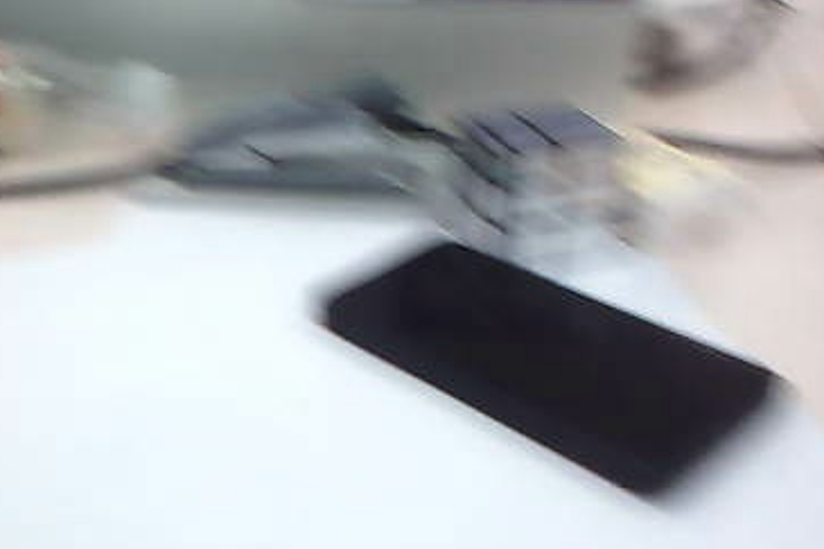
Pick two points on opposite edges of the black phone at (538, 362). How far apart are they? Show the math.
Real span: about 15.6 cm
Endpoints: (354, 285), (719, 438)
Span in pixels = sqrt((719 - 354)^2 + (438 - 285)^2) = 396 px
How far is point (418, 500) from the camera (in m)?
0.332
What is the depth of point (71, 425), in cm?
37.8
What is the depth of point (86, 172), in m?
0.585
